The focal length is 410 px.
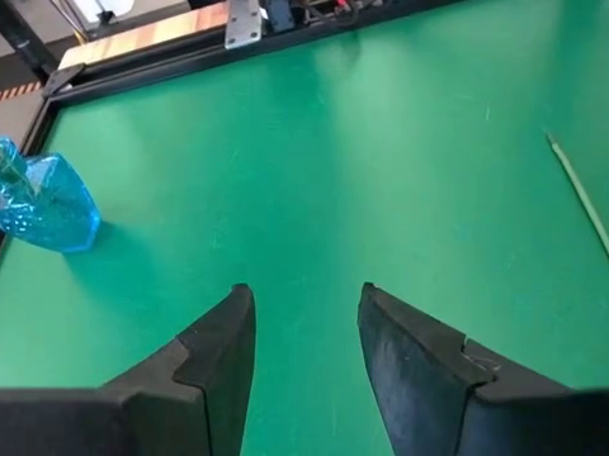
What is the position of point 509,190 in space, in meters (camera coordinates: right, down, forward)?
(0.169, -0.031, 0.355)

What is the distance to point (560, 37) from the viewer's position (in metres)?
0.443

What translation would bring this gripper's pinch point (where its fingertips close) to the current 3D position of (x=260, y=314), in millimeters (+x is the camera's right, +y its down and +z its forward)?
(-38, 51, 226)

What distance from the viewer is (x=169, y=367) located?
0.061 meters

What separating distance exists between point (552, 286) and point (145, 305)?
1.073ft

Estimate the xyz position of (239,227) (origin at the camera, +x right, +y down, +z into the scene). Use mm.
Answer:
(-63, 0, 392)

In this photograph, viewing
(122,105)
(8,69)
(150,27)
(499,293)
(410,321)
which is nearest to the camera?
(410,321)

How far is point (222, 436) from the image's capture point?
66 mm

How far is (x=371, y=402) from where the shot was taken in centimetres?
28.3

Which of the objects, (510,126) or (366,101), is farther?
(366,101)

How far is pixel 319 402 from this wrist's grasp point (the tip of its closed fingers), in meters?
0.207

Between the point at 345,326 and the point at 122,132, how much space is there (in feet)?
1.278

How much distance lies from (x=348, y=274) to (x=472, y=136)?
0.180 metres

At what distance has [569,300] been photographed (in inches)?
11.64

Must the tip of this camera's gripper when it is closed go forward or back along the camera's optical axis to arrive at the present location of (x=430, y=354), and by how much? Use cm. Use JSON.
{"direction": "back", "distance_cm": 4.0}

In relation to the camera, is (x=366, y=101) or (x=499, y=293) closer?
(x=499, y=293)

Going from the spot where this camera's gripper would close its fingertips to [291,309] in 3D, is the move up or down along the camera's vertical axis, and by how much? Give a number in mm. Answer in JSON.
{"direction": "down", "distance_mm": 46}

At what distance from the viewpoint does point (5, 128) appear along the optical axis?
2.232 m

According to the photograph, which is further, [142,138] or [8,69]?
[8,69]

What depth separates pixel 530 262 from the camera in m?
0.316

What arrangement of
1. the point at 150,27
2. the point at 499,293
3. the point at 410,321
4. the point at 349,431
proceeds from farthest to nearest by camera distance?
the point at 150,27 → the point at 499,293 → the point at 349,431 → the point at 410,321

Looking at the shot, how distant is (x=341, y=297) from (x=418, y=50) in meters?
0.315

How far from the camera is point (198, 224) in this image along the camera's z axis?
404 millimetres

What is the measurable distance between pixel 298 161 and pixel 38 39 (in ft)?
7.411

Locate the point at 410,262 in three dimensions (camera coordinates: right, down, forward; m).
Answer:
(0.084, 0.028, 0.336)

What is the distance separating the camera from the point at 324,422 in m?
0.281

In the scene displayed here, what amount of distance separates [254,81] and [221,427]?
501mm
